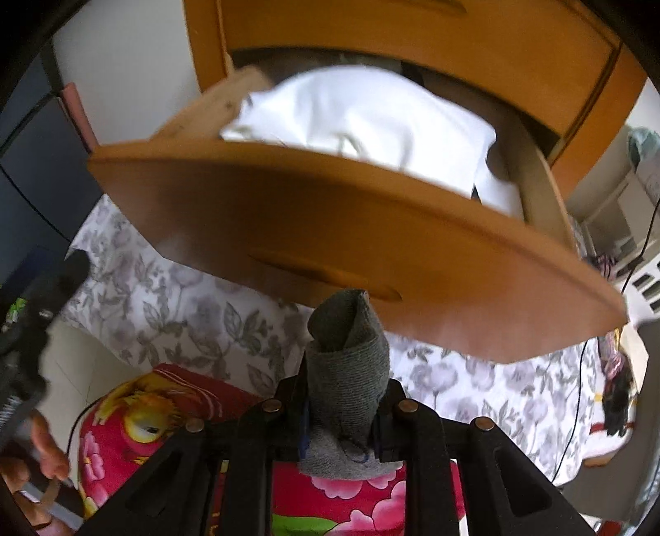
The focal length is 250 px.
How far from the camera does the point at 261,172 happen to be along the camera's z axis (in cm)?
8.7

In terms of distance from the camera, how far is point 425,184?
0.271 feet

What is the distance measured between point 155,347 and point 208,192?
0.320 m

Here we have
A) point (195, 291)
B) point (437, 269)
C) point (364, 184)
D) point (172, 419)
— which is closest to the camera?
point (364, 184)

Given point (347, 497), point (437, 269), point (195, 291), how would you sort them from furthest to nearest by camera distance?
point (195, 291), point (347, 497), point (437, 269)

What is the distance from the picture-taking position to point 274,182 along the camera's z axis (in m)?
0.091

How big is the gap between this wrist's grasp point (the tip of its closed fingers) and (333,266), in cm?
5.1

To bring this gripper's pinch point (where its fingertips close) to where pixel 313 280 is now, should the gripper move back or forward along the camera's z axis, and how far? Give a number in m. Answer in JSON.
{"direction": "forward", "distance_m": 0.034}

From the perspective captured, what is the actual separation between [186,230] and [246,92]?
0.714ft

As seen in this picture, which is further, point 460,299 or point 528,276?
point 460,299

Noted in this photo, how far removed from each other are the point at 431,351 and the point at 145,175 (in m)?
0.367

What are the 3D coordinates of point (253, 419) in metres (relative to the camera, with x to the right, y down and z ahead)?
(-0.024, 0.039, 0.067)

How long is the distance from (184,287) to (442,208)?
0.382m

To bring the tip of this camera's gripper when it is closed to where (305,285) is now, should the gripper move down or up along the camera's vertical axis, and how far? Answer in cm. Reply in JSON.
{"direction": "up", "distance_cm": 4.0}

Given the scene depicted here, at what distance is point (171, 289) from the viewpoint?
1.131 ft

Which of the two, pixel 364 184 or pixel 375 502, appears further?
pixel 375 502

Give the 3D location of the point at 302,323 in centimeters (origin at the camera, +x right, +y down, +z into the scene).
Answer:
(-4.2, 4.4, 33.7)

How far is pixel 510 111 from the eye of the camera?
0.219 meters

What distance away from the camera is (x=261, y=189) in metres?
0.097

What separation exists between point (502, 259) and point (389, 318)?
106 millimetres

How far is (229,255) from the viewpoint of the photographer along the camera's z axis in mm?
169

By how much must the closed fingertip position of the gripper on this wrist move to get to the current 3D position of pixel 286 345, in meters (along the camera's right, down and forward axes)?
(-0.063, 0.036, 0.195)

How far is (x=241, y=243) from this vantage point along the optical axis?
148mm

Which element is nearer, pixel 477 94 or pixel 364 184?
pixel 364 184

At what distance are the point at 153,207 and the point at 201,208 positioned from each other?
0.173ft

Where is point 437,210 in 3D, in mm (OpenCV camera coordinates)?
(36, -28, 80)

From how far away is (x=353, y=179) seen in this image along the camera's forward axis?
82mm
